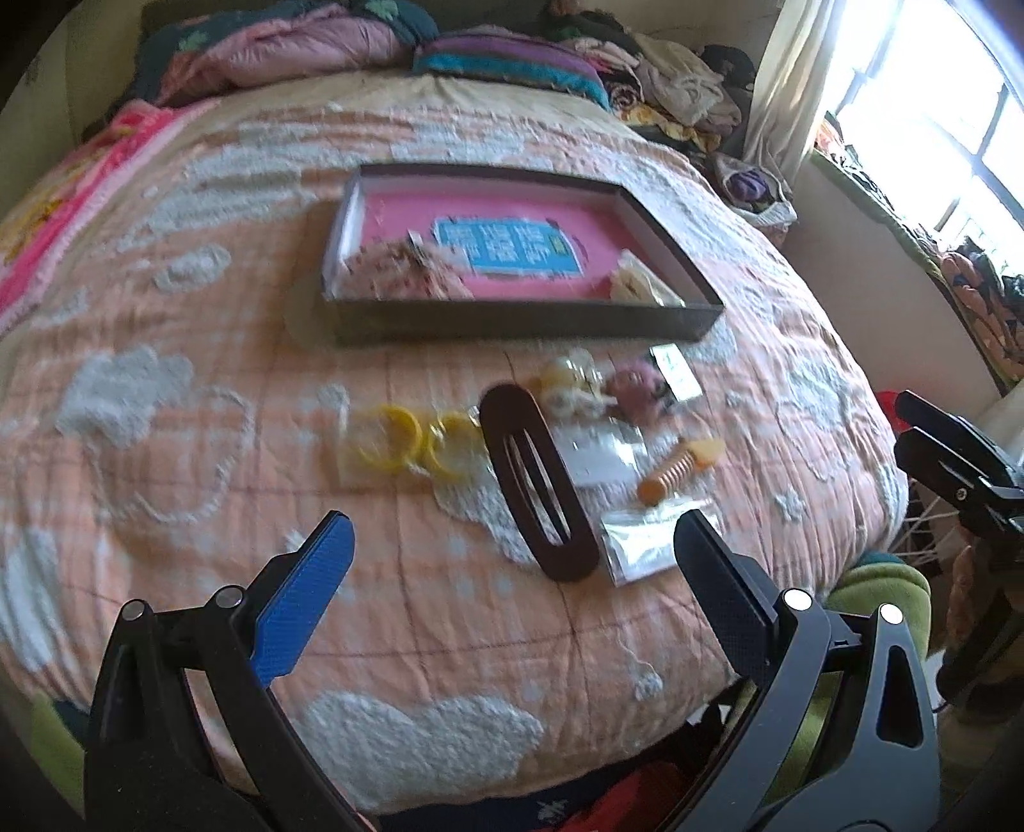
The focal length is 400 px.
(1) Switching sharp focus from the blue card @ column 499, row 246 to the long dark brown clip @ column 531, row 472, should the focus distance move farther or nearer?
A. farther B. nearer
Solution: B. nearer
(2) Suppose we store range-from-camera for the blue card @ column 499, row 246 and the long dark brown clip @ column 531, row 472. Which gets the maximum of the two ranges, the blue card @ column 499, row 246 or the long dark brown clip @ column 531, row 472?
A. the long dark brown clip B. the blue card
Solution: B. the blue card
